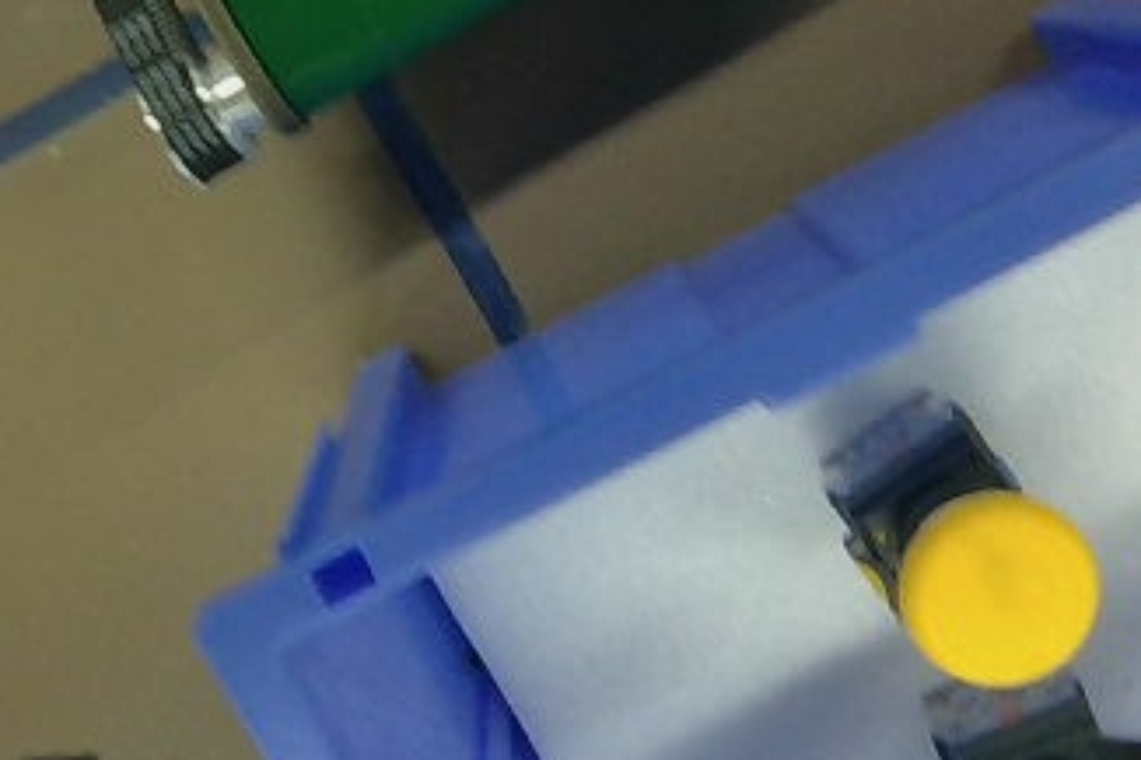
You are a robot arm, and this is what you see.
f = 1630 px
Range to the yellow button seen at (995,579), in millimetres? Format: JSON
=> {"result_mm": 310}
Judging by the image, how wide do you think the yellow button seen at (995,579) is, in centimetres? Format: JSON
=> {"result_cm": 3.7}
